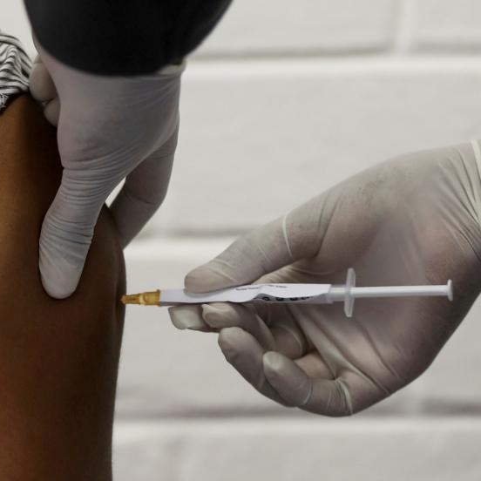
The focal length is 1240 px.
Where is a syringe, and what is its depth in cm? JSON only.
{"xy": [288, 294], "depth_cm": 55.7}
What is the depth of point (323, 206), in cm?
62.8
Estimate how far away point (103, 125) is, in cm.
48.1
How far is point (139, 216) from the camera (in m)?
0.61
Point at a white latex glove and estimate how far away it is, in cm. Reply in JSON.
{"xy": [102, 157], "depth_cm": 50.0}
